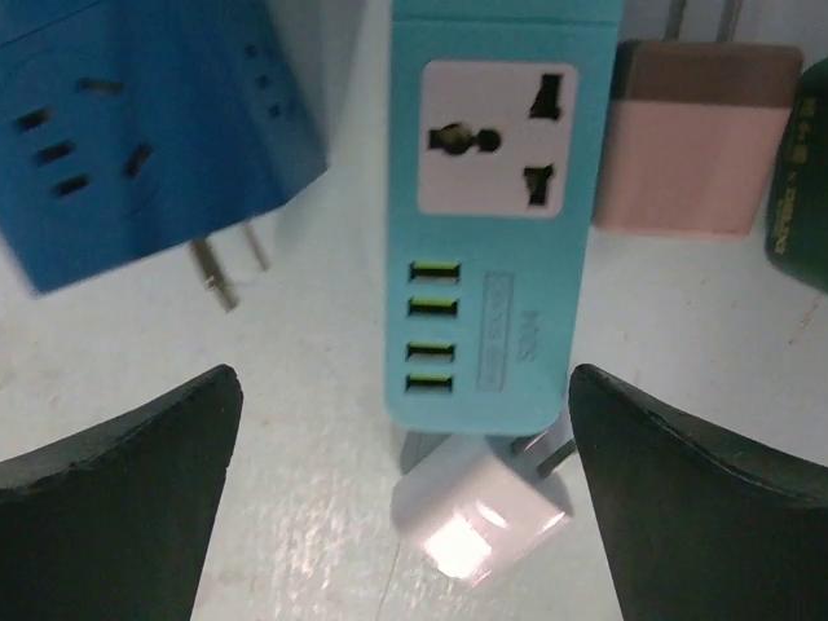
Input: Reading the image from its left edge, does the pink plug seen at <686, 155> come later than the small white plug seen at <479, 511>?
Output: yes
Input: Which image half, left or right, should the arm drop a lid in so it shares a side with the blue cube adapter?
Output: left
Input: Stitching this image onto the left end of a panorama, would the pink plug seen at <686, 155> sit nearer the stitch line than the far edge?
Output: yes
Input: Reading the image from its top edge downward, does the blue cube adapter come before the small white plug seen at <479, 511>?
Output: yes
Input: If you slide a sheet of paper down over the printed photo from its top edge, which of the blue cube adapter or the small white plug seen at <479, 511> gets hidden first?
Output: the blue cube adapter
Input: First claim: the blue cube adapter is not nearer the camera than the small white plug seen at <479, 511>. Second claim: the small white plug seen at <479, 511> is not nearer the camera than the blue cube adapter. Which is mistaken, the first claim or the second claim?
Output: the first claim
